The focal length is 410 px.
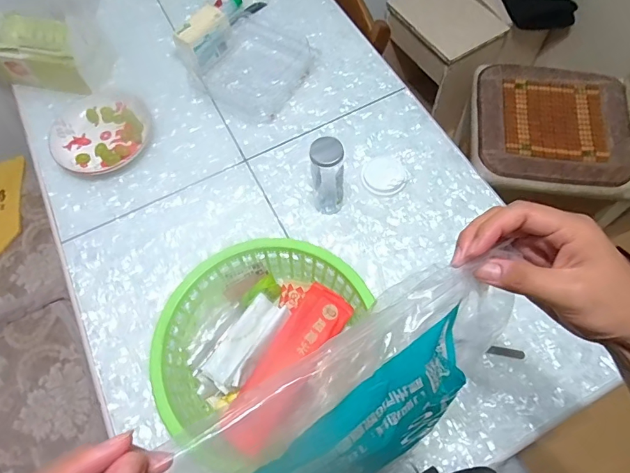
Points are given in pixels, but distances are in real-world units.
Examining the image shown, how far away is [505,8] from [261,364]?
1428mm

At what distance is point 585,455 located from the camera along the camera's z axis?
3.587 ft

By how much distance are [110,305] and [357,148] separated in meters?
0.548

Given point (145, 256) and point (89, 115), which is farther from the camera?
point (89, 115)

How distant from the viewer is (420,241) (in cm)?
75.0

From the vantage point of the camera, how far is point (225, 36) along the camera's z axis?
96.9 cm

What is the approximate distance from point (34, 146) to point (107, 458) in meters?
0.860

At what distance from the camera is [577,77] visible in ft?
4.075

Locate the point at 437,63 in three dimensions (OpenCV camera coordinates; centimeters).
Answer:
(41.5, -58.3, 139.4)

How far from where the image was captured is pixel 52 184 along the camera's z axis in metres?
0.822

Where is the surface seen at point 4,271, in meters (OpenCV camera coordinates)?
(-0.817, 0.092, 1.086)

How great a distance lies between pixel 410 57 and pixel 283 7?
2.107ft

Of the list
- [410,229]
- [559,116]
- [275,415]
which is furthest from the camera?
[559,116]

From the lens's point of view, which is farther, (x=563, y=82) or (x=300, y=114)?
(x=563, y=82)

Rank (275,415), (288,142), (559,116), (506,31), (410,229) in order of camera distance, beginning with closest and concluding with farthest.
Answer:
(275,415) < (410,229) < (288,142) < (559,116) < (506,31)

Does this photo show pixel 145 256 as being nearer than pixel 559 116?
Yes

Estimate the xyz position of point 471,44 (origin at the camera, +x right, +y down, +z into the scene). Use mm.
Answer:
(547, -670, 1442)

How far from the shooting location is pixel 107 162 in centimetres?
83.1

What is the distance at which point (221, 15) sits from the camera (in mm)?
892

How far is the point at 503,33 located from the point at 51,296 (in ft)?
5.148

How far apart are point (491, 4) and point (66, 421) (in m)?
1.740

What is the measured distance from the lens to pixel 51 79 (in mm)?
904

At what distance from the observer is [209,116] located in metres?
0.889
